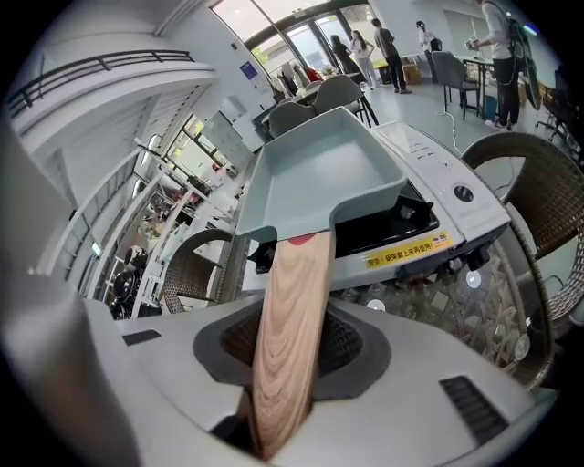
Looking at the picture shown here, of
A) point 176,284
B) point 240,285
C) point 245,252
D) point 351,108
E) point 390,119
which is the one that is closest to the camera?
point 240,285

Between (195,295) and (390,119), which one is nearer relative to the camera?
(195,295)

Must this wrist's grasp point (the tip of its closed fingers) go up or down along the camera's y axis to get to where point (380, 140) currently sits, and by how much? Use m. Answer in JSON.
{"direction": "up", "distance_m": 0.203}

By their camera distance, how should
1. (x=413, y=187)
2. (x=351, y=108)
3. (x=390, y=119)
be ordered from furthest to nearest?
1. (x=390, y=119)
2. (x=351, y=108)
3. (x=413, y=187)

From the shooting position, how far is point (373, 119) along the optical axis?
45.54 inches

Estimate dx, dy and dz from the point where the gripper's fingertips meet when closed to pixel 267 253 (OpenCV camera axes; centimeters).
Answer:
(-2.6, -2.3, 6.7)

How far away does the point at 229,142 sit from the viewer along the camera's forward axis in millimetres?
3563

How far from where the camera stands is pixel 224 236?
75.4 cm

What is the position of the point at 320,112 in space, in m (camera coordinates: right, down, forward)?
(0.248, -1.088, 1.051)

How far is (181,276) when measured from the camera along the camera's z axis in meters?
0.651

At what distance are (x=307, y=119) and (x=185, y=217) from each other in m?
2.317

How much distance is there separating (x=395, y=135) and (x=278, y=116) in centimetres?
119.7

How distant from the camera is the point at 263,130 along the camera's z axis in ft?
11.527

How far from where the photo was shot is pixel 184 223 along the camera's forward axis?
77.18 inches

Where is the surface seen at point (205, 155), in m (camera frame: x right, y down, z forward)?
(-3.249, -2.731, 4.246)

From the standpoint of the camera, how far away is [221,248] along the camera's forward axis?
1.713 metres

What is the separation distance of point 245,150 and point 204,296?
14.000 ft

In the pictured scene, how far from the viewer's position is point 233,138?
345.1cm

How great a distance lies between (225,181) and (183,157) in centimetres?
210.1

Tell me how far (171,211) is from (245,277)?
2242 millimetres

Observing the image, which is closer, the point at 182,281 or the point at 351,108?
the point at 182,281

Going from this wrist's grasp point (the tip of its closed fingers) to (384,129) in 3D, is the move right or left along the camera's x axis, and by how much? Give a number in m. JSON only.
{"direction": "right", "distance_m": 0.171}

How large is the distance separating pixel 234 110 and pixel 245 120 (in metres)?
0.454

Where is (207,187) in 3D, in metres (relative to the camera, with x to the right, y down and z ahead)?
(-3.499, -1.708, 4.962)

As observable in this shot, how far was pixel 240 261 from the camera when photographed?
0.359 m

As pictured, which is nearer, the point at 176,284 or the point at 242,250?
the point at 242,250

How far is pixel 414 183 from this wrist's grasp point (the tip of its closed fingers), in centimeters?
17.9
